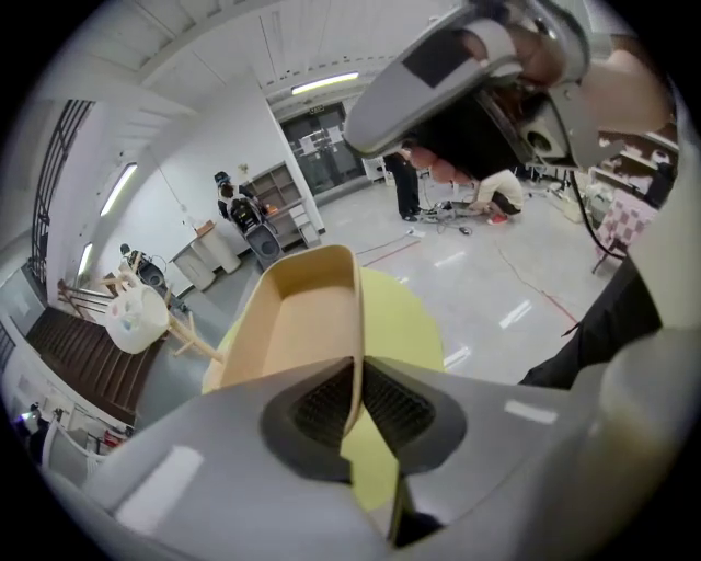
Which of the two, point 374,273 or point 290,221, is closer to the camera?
point 374,273

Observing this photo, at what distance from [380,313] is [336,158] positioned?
499.3 centimetres

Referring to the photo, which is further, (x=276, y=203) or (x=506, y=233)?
(x=276, y=203)

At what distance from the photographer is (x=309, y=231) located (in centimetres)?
229.2

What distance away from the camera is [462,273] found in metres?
1.205

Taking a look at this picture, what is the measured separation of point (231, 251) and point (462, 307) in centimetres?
292.6

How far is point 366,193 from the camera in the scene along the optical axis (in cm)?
367.9

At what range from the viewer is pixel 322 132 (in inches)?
135.21

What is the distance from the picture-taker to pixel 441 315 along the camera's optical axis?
1027 millimetres

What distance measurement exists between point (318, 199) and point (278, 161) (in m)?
2.440

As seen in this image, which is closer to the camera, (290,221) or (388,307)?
(388,307)

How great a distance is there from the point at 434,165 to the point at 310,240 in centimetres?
243.2

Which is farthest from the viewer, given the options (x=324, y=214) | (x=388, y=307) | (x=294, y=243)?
(x=324, y=214)

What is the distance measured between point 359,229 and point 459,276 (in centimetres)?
154.0

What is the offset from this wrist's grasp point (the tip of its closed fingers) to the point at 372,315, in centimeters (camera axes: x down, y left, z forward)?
(1.9, -2.9, 21.8)

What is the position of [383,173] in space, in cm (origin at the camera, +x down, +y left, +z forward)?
(-267.8, -74.4, 375.0)

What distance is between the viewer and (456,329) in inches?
36.27

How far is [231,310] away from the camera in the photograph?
4.723 feet

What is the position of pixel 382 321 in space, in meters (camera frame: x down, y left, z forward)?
(0.082, -0.055, 0.311)

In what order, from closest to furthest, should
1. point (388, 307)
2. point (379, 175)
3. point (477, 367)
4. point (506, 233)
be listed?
point (388, 307), point (477, 367), point (506, 233), point (379, 175)

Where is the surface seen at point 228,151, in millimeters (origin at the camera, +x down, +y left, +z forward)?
(-1755, 1735, 1601)

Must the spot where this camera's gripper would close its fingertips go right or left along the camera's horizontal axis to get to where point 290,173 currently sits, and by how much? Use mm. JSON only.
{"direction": "left", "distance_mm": 907}

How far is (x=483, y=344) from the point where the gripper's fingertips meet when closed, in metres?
1.062

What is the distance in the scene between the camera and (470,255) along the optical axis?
1.300 m

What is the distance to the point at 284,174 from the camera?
6.569 ft

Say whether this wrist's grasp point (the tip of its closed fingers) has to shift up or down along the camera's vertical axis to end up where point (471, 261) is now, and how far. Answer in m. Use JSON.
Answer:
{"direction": "up", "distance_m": 0.207}

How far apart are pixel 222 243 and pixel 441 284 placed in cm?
277.9
